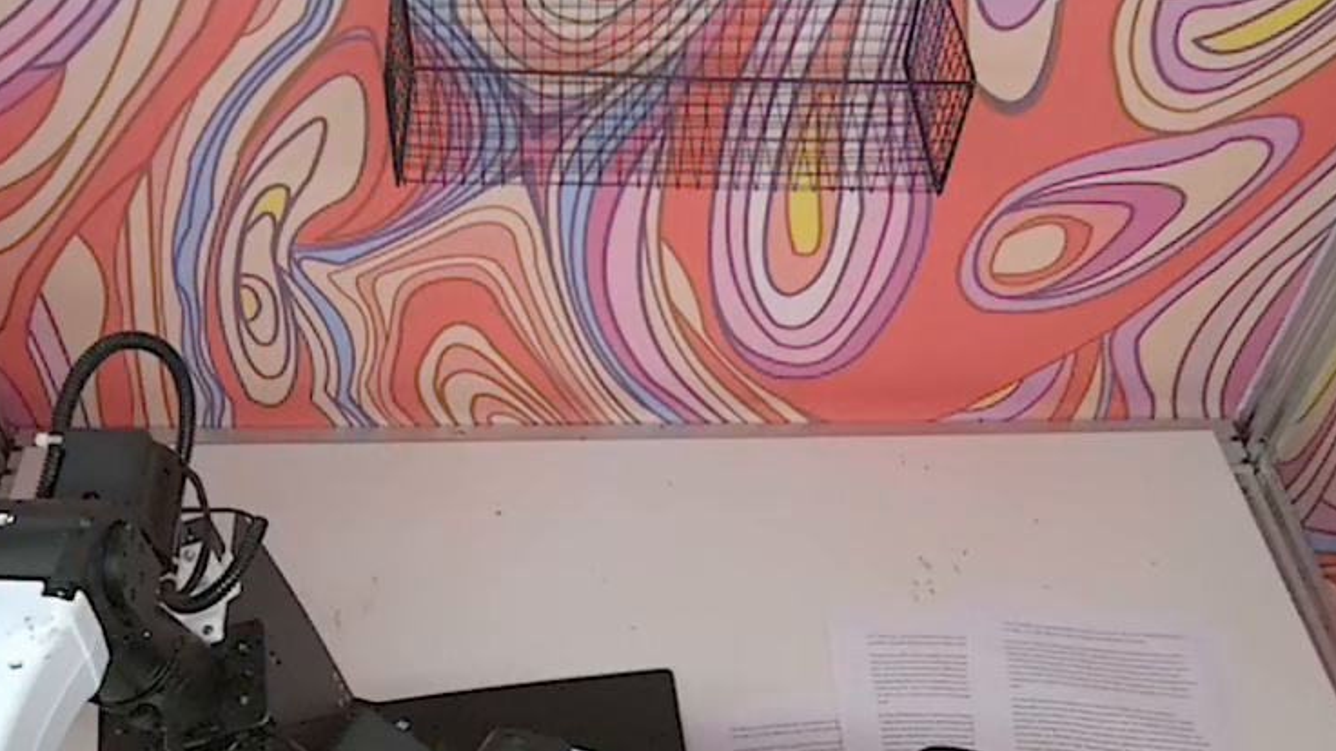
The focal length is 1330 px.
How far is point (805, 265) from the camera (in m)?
1.160
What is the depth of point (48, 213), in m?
1.095
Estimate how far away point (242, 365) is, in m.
1.223
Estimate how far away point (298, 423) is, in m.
1.267
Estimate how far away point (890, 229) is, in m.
1.134
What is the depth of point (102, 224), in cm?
110.1
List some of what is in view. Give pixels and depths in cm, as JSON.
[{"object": "paper sheet", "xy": [924, 704], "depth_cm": 105.6}]
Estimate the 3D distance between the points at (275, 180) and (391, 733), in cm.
53.7
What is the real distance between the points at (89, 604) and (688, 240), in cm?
71.1
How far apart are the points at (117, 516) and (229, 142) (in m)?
0.561
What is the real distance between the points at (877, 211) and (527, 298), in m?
0.309
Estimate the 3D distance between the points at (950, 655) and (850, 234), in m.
0.367
